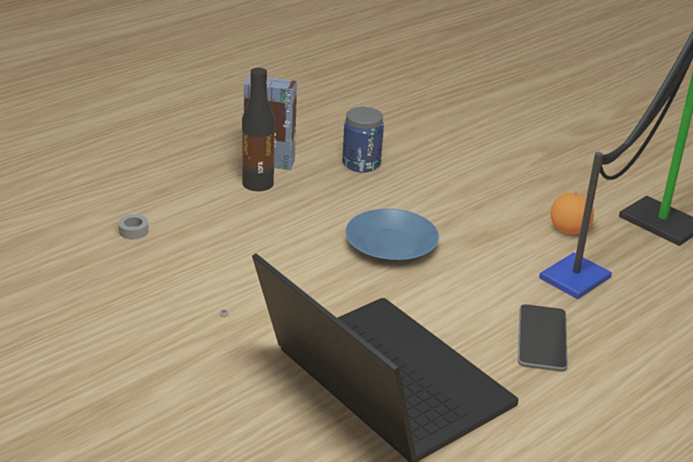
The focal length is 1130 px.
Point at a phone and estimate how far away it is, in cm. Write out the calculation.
Location: (542, 338)
Edge pixels: (518, 337), (566, 338)
Apparent size = sqrt((566 - 518)^2 + (338 - 337)^2) = 48 px
Physical size ≈ 7.6 cm
Depth = focal length * physical size / apparent size = 1130 * 7.6 / 48 = 178.9 cm
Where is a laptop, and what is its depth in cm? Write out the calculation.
Location: (375, 381)
Edge pixels: (257, 274), (468, 433)
Apparent size = sqrt((468 - 257)^2 + (433 - 274)^2) = 264 px
Physical size ≈ 37.1 cm
Depth = focal length * physical size / apparent size = 1130 * 37.1 / 264 = 158.8 cm
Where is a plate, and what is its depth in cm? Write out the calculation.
Location: (392, 234)
Edge pixels: (346, 234), (438, 234)
Apparent size = 438 - 346 = 92 px
Physical size ≈ 16.1 cm
Depth = focal length * physical size / apparent size = 1130 * 16.1 / 92 = 197.8 cm
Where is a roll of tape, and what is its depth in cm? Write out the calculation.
Location: (136, 222)
Edge pixels: (118, 227), (148, 227)
Apparent size = 148 - 118 = 30 px
Physical size ≈ 5.1 cm
Depth = focal length * physical size / apparent size = 1130 * 5.1 / 30 = 192.1 cm
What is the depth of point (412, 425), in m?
1.571
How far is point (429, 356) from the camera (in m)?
1.702
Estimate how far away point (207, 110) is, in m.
2.372
